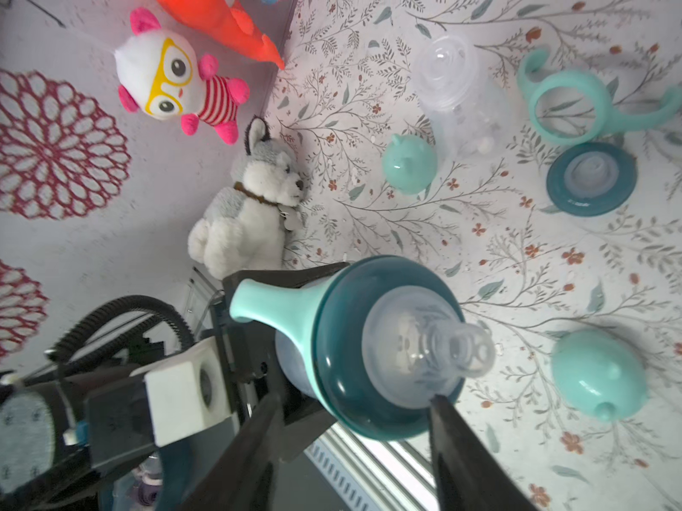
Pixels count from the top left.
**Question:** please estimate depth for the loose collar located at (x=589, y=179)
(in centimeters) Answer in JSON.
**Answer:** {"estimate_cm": 24.6}

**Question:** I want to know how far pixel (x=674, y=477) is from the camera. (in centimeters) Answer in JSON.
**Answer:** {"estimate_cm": 22.8}

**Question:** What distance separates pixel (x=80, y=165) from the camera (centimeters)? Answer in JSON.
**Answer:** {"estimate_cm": 50.0}

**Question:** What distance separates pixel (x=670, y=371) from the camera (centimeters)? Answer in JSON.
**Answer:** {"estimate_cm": 23.2}

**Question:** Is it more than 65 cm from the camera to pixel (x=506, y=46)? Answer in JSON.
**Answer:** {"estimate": false}

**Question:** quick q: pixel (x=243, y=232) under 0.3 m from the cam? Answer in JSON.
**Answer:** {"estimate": false}

